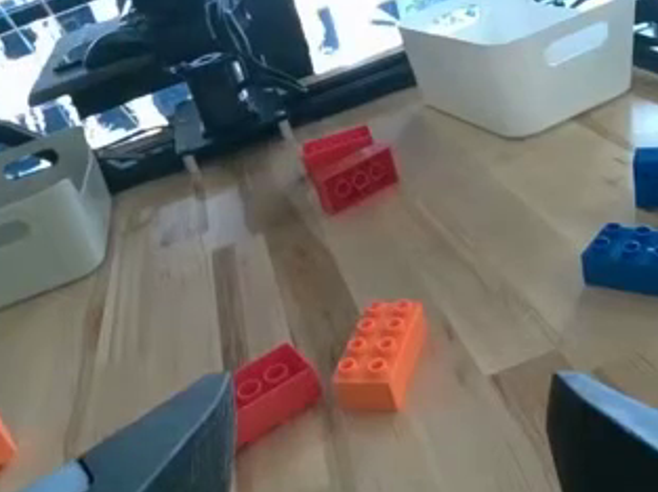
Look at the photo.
> What distance is there between the orange block located at (375, 366) and the blue block located at (650, 261)?
They're about 149 millimetres apart.
> Determine the physical width of the orange block located at (375, 366).
My estimate is 37 millimetres.
> How do the white bin located at (520, 62) and the orange block located at (375, 366) compare, which is closer to the camera?
The orange block is nearer.
> I want to know how far the blue block located at (650, 261) is from the camera.
About 342 millimetres.
